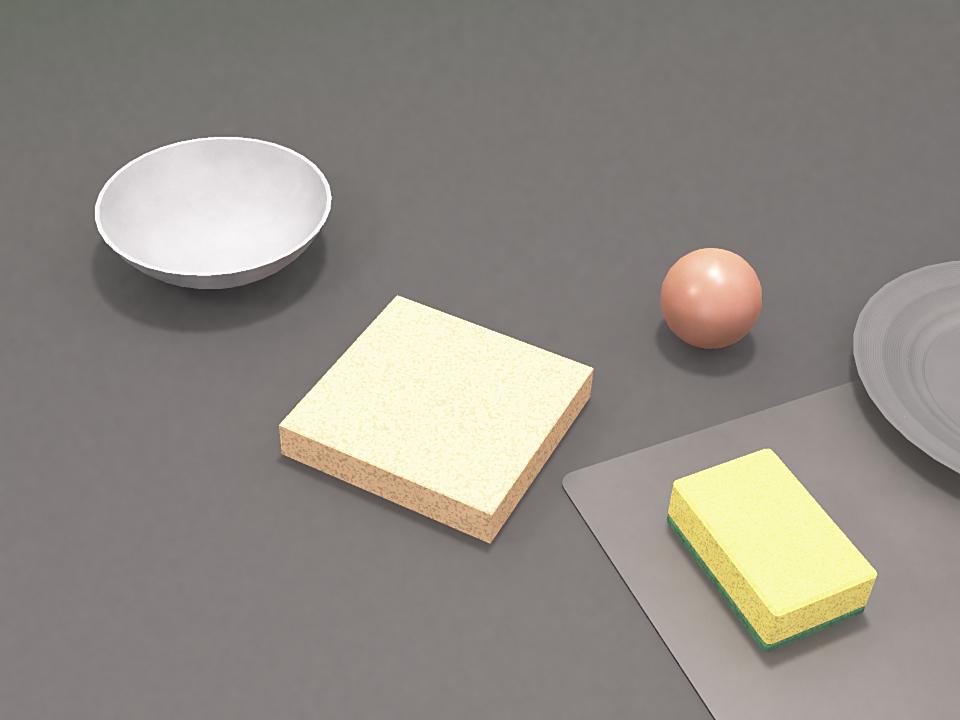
In camera coordinates, the box at (438, 416) has a depth of 814 mm.
Taking depth into account, the bowl at (213, 211) and the sponge at (769, 549) are 490 mm apart.
The camera is separated from the bowl at (213, 211) by 994 mm.
